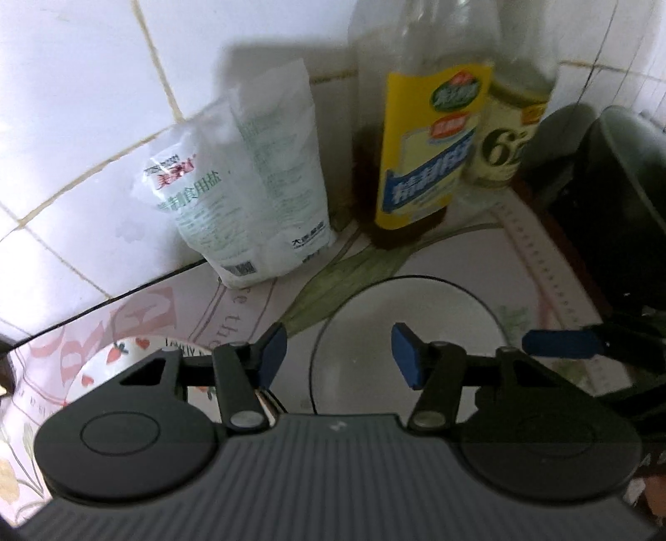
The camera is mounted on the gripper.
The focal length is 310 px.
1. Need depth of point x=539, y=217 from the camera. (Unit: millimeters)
Its depth is about 254 mm.
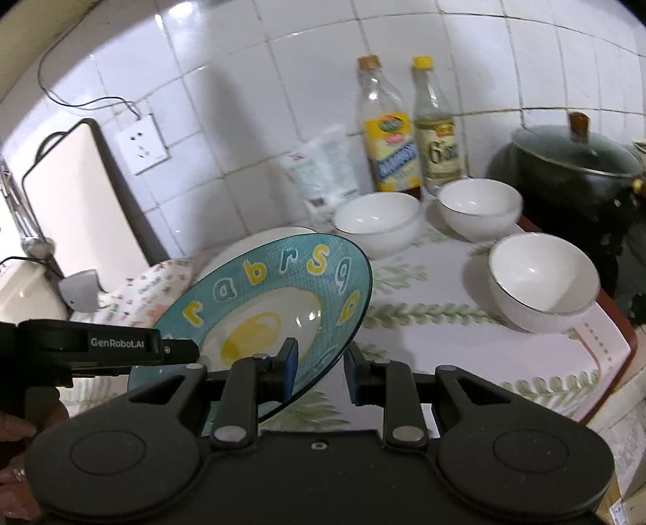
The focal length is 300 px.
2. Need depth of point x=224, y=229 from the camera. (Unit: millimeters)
Its depth is about 522 mm.
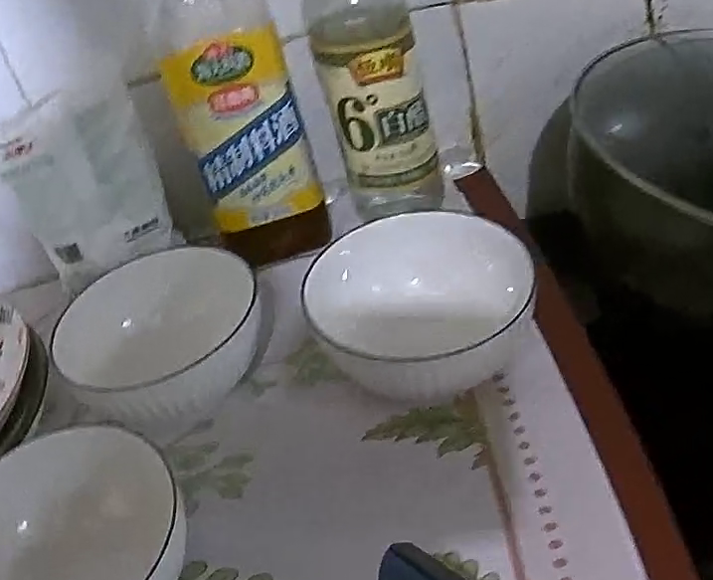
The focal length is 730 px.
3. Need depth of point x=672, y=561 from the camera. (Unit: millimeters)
Its depth is about 284 mm.
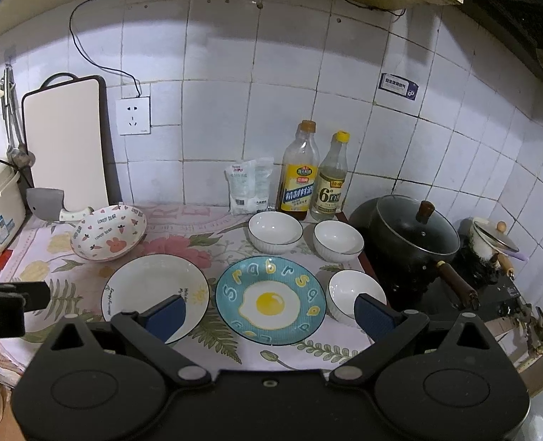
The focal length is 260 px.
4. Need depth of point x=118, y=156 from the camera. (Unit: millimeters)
Its depth is about 559 mm.
